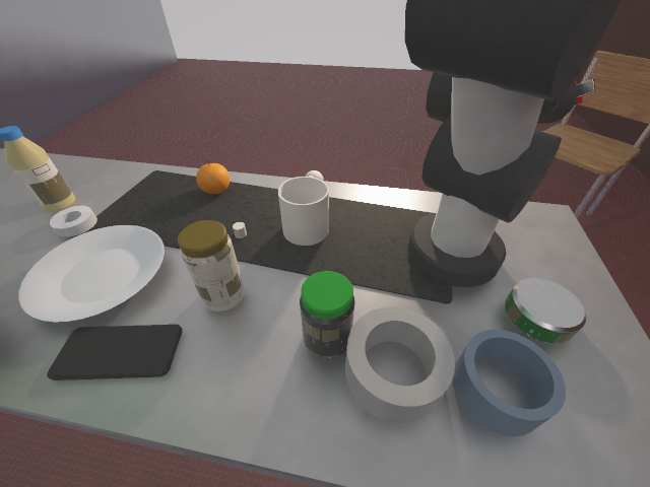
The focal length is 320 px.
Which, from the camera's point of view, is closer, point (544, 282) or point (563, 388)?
point (563, 388)

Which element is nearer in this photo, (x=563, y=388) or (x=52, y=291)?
(x=563, y=388)

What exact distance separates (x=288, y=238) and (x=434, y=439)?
1.127ft

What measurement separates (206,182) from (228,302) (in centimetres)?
27.8

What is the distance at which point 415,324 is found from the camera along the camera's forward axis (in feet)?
1.22

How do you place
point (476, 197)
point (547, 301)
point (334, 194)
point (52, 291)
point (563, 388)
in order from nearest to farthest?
point (563, 388)
point (476, 197)
point (547, 301)
point (52, 291)
point (334, 194)

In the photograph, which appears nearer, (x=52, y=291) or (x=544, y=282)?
(x=544, y=282)

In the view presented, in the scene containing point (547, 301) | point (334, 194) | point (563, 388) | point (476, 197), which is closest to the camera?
point (563, 388)

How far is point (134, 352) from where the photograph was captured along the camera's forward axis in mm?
390

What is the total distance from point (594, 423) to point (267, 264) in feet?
1.45

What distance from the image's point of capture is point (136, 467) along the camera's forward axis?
106.8 centimetres

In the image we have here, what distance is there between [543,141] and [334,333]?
0.991ft

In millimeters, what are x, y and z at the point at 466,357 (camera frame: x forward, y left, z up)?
(341, -152, -122)

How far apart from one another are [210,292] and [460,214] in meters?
0.34

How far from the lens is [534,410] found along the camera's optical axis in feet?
0.99

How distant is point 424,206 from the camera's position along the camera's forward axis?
61.4cm

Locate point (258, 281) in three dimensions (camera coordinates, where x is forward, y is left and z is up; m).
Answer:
(0.481, 0.101, -0.058)

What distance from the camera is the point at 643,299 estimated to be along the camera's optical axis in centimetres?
155.2

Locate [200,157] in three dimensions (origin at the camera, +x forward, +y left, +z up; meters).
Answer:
(2.598, 1.016, 0.701)

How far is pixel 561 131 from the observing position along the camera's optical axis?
6.127ft

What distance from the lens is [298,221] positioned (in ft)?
1.63

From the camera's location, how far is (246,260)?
50.9 cm

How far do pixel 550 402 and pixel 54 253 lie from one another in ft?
2.25
